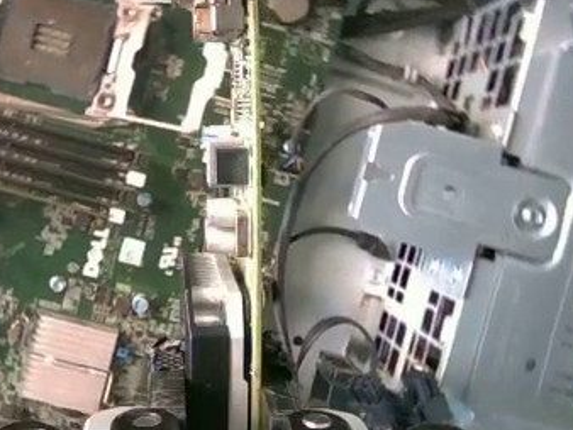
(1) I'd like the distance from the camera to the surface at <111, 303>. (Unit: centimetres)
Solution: Close to 34.2 centimetres.
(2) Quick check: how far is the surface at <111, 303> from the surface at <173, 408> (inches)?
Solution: ~9.0 inches
